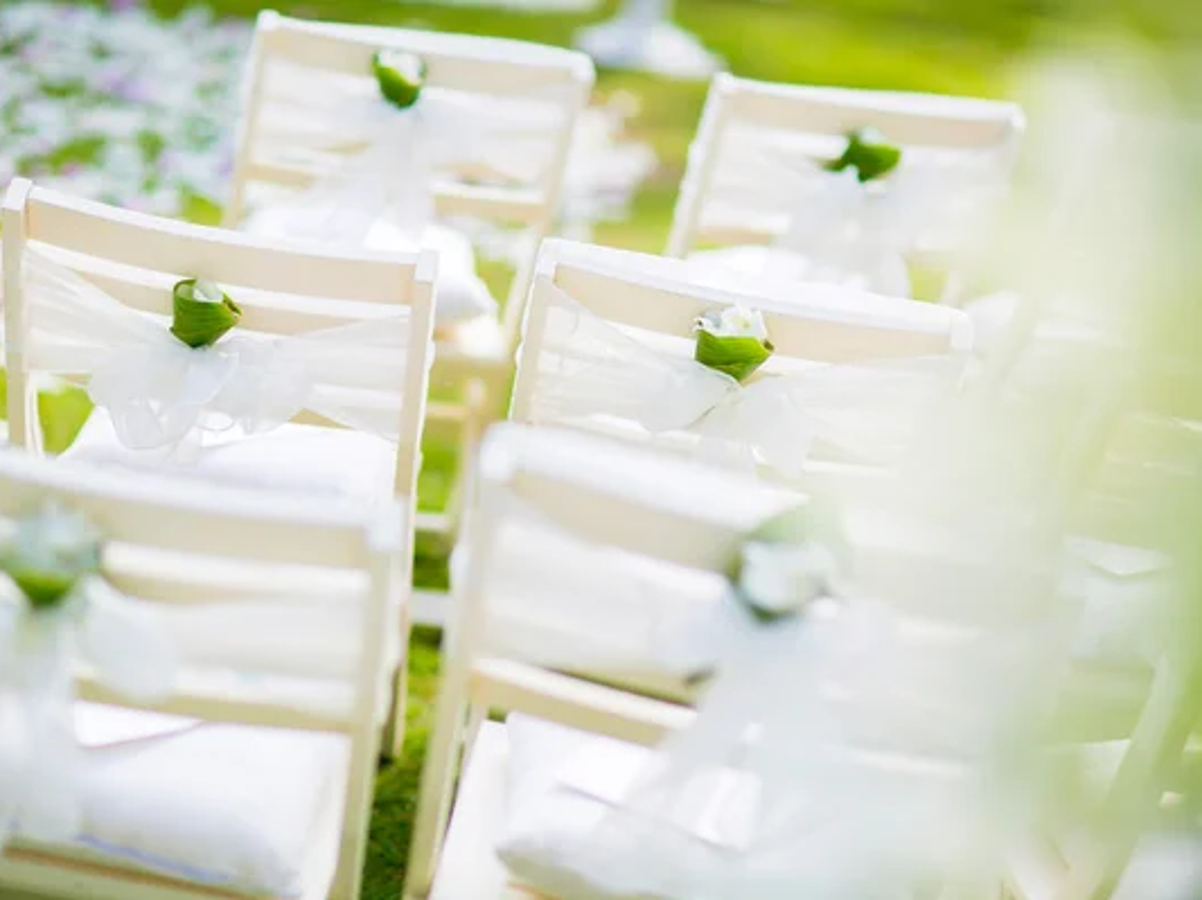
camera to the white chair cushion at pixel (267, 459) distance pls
~2.16m
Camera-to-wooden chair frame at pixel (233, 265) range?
~1.92m
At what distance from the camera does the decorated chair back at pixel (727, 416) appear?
~1.96m
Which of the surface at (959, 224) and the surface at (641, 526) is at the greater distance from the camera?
the surface at (959, 224)
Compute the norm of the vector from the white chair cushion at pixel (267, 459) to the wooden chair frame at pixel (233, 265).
~0.31m
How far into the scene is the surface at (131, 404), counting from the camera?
~1.96m
